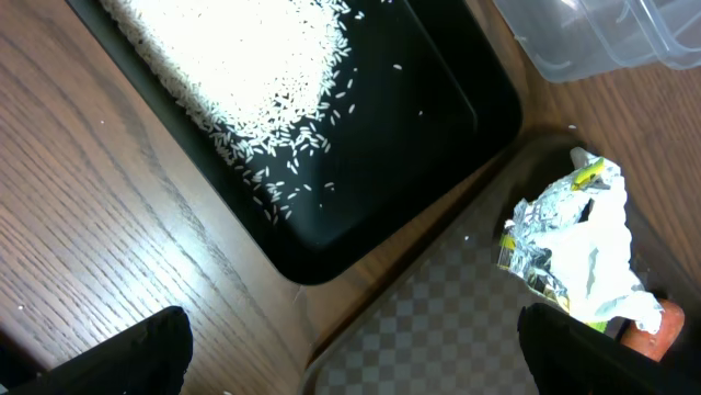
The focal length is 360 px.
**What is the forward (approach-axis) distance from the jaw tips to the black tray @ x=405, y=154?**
The forward distance from the fingertips along the approach axis to the black tray @ x=405, y=154 is 17.3 centimetres.

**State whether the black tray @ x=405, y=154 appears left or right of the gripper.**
With the gripper as reference, the black tray @ x=405, y=154 sits to the right.

